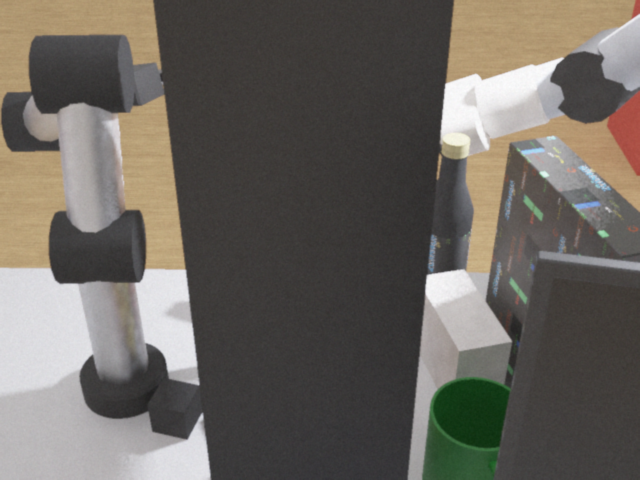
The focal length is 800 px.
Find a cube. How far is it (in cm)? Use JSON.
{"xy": [175, 408], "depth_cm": 82.8}
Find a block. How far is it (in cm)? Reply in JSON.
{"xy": [461, 332], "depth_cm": 84.5}
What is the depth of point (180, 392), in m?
0.846
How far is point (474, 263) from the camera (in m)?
2.502
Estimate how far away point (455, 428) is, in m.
0.820
